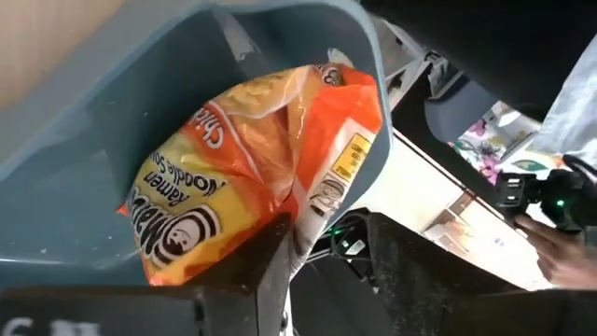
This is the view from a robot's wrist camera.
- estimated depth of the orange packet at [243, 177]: 11.0 cm.
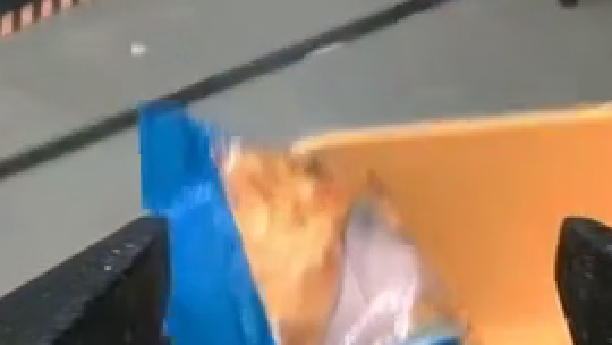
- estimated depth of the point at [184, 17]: 196.6 cm.
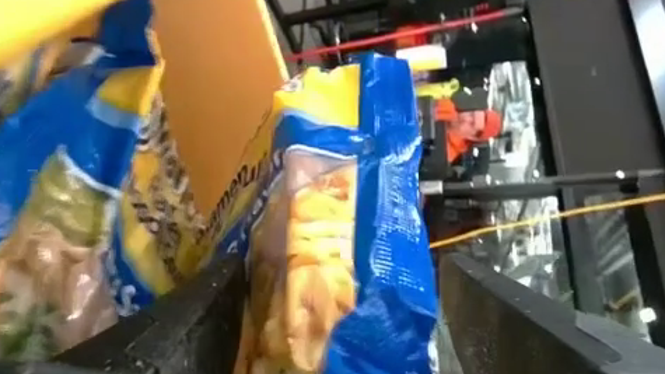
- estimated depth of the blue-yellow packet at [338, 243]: 9.3 cm.
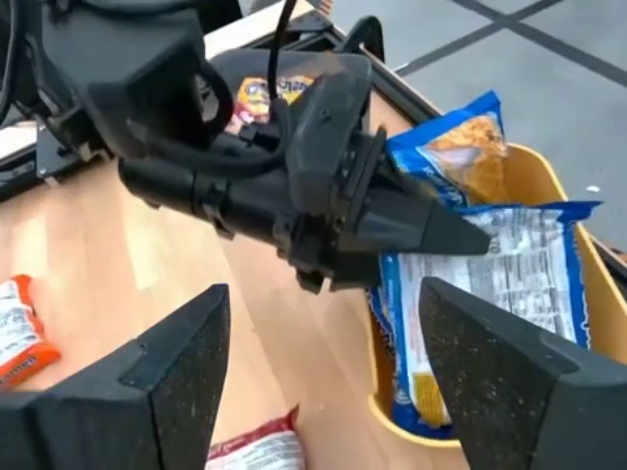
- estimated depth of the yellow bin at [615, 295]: 24.3 cm.
